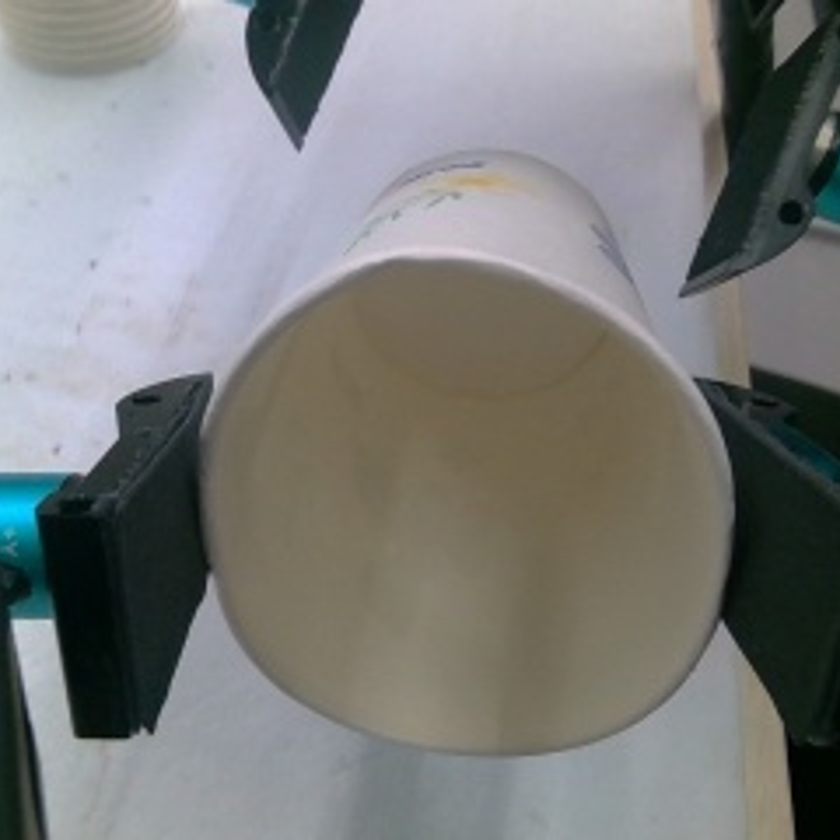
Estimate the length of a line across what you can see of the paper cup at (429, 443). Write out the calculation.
Real size ≈ 6.2 cm
Endpoints: (333, 267), (591, 740)
Apparent size = √((591 − 333)² + (740 − 267)²) = 539 px
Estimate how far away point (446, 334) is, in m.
0.15
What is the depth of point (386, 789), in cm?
16.5
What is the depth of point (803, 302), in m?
1.02
